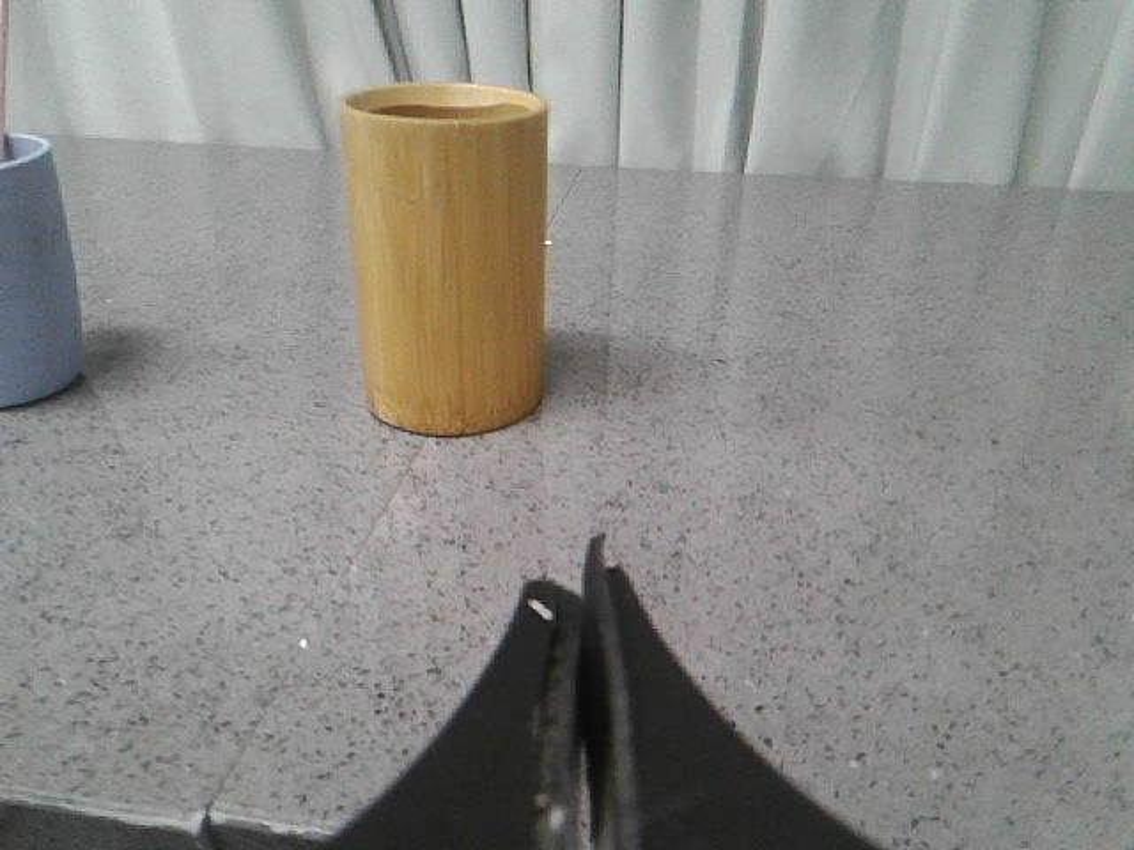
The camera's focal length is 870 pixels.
Input: Measure longest side of the cup at x=447, y=158. Answer in inches.
Output: 5.9
Input: For my lab report, what is the width of the cup at x=447, y=158? Answer in inches.
Output: 3.0
